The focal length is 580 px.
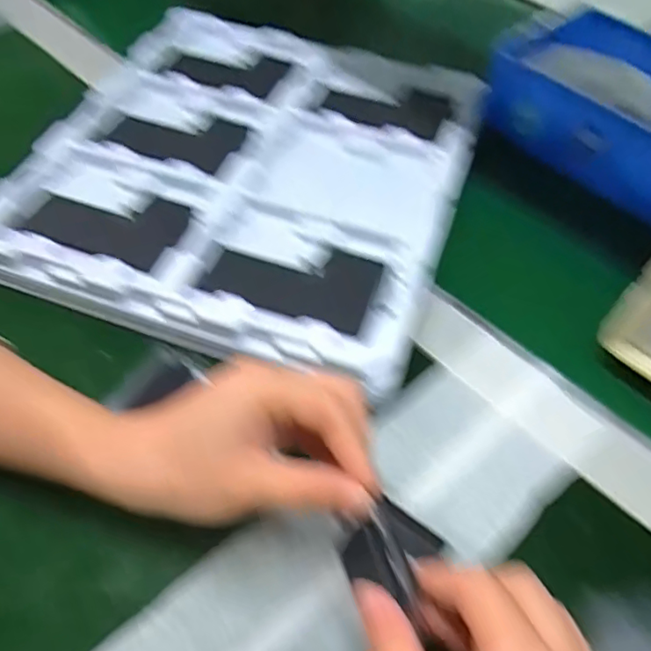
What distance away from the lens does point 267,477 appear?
22.8 cm

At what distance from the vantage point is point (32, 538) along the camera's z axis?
26.7 centimetres

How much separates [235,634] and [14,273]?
251 mm

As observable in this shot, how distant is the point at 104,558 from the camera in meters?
0.266

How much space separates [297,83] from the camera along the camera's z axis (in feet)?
1.675

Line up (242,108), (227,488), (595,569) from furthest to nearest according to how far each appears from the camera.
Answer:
(242,108)
(595,569)
(227,488)

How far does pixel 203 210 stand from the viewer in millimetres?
393

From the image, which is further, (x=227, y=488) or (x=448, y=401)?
(x=448, y=401)

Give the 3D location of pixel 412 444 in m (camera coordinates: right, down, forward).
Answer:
(0.048, 0.067, 0.326)

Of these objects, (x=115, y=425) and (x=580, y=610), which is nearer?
(x=115, y=425)

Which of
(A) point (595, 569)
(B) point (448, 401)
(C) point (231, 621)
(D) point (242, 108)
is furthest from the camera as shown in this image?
(D) point (242, 108)

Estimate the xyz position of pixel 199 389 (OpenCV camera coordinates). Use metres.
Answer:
(-0.054, 0.027, 0.240)

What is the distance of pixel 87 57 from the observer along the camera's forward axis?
0.630m

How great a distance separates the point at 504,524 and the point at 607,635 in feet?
0.208

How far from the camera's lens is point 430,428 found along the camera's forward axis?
0.333 m

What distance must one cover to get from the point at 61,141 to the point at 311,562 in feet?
1.098

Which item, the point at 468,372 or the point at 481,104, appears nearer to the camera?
the point at 468,372

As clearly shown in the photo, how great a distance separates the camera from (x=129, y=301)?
33.6 centimetres

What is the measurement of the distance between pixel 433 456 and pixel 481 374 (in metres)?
0.064

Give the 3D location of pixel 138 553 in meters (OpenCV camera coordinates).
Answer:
(-0.092, 0.113, 0.271)

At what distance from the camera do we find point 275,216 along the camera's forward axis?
15.85 inches

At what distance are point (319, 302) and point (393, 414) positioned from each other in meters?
0.082

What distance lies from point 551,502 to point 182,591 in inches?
7.72
